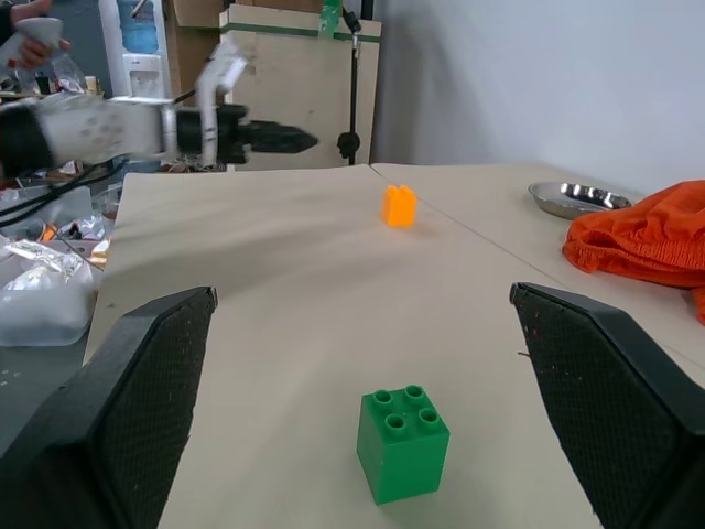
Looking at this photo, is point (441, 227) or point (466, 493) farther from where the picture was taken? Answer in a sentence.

Between point (441, 227) and point (466, 493), the one lying at greater depth is point (441, 227).

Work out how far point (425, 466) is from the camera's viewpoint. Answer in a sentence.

Point (425, 466) lies at roughly 19.8 cm from the camera.

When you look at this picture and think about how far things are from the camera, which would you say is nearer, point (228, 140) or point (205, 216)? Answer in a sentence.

From the camera's viewpoint, the closer of point (228, 140) and point (205, 216) is point (228, 140).

